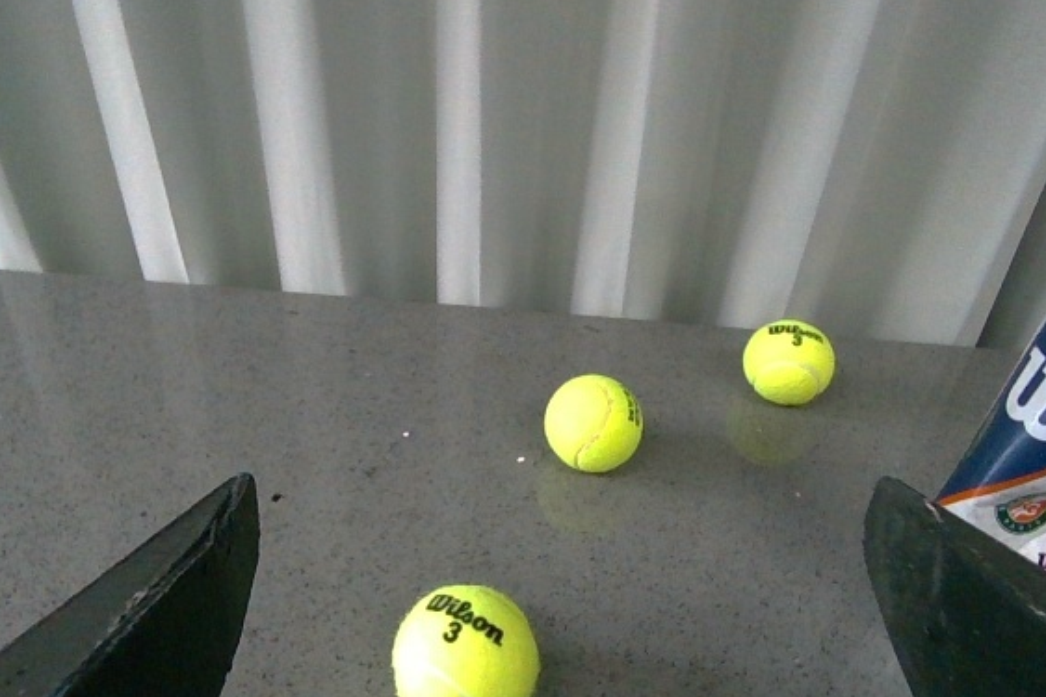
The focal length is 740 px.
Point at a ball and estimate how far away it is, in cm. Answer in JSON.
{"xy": [465, 660], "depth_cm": 32.5}
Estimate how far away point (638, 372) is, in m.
0.634
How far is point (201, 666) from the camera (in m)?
0.083
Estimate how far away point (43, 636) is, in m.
0.068
